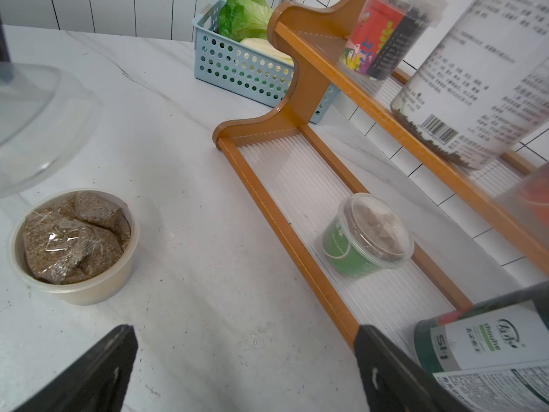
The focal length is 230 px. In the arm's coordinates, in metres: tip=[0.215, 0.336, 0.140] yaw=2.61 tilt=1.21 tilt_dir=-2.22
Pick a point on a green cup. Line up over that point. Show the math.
Green cup: at (366, 236)
Spot straight below the gripper: (202, 379)
Gap right in the picture ~ 0.129 m
Gap up in the picture ~ 0.102 m
Picture right, in the arm's axes = (cos(yaw), sin(yaw)) = (cos(2.61), sin(2.61)) = (-0.862, 0.507)
Picture up, in the arm's axes = (-sin(yaw), cos(yaw)) = (-0.507, -0.862)
Move = gap right * picture right + gap up * picture up = 0.129 * (-0.862, 0.507) + 0.102 * (-0.507, -0.862) = (-0.163, -0.023) m
Goal = tip + move = (0.215, 0.336) + (-0.163, -0.023) = (0.052, 0.313) m
Length of the move = sqrt((-0.163)**2 + (-0.023)**2) = 0.165 m
Already lined up (within 0.02 m)? 0.165 >= 0.02, so no
